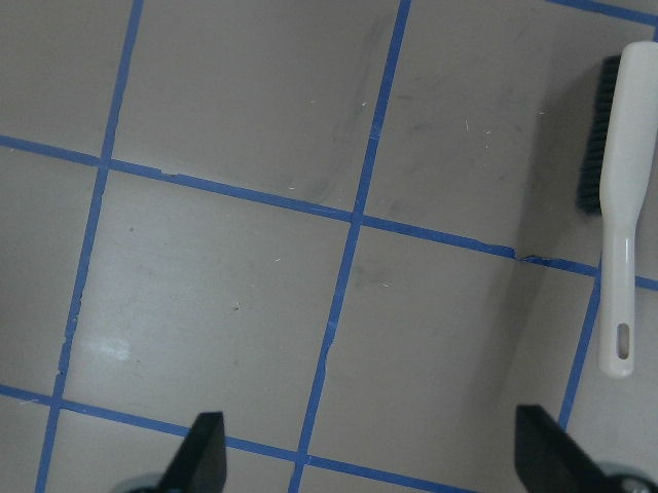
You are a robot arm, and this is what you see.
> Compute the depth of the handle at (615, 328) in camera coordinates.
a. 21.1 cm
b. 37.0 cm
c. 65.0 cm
b. 37.0 cm
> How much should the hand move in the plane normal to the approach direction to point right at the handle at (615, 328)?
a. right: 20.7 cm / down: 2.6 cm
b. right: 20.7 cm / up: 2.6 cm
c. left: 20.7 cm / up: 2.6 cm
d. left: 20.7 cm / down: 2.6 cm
a. right: 20.7 cm / down: 2.6 cm
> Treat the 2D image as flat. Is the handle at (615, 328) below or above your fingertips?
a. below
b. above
b. above
